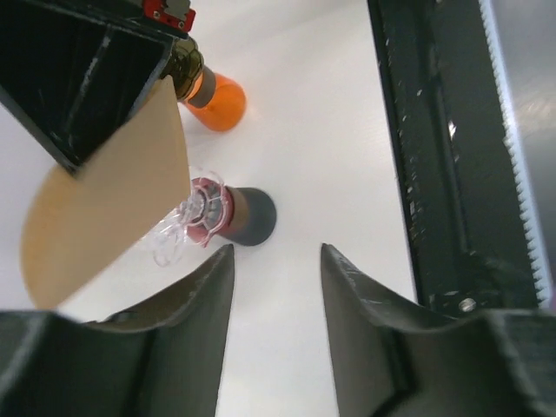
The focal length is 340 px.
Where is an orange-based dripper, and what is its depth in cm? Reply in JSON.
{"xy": [217, 100], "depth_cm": 50.9}
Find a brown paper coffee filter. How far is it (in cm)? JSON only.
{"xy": [88, 217], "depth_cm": 15.1}
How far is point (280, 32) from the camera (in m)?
0.550
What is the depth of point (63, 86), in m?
0.125
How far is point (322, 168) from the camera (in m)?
0.491
